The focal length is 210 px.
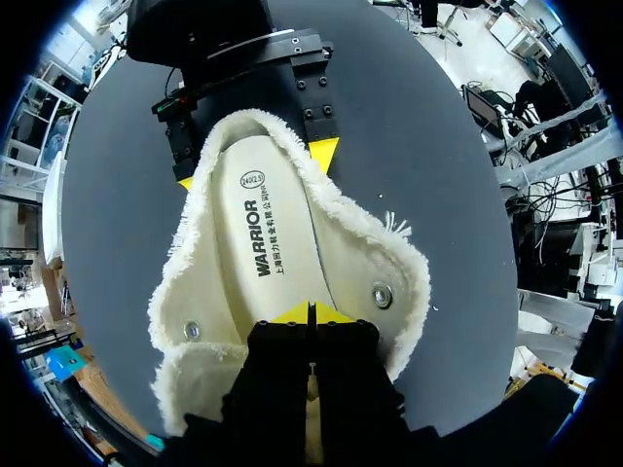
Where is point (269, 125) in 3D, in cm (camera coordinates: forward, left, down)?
(11.4, 2.7, -6.4)

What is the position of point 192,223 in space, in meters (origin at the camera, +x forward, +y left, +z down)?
(0.088, 0.059, -0.003)

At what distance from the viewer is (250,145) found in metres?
0.124

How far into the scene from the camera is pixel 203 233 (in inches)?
3.68

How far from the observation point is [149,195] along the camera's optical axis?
15.7 centimetres

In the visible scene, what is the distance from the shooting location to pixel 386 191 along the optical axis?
0.508ft

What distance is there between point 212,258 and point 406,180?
5.99 inches

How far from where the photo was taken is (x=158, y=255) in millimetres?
155

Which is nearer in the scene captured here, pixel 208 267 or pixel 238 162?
pixel 208 267

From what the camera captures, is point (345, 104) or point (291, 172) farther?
point (345, 104)

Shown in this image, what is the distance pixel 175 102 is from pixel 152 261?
0.146m

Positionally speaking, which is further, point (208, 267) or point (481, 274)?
point (481, 274)

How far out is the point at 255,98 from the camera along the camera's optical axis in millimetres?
160

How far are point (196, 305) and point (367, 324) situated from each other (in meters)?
0.071

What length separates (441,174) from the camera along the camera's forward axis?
6.11 inches

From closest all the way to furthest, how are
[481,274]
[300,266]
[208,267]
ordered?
1. [208,267]
2. [300,266]
3. [481,274]

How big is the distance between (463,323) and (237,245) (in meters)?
0.216

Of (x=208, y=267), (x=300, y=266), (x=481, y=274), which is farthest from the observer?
(x=481, y=274)

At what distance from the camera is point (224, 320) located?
3.47 inches

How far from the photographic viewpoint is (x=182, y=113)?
11.2 centimetres

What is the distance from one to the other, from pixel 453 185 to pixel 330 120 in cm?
12.7

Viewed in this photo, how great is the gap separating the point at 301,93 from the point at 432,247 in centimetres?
15.4

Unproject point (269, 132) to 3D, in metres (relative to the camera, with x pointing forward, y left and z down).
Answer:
(0.119, 0.028, -0.061)
